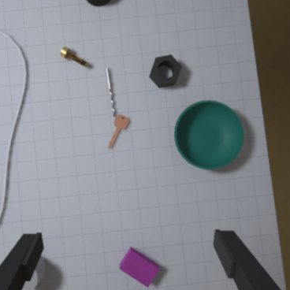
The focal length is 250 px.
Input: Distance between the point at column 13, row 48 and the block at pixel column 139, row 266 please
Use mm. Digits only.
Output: 358
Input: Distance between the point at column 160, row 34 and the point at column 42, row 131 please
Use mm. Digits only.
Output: 224
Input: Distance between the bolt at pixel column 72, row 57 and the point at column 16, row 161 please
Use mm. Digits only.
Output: 171
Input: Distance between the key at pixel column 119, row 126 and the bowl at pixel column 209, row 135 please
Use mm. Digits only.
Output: 130
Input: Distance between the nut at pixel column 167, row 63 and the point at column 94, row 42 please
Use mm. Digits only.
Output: 112
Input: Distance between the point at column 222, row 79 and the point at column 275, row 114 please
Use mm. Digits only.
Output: 934
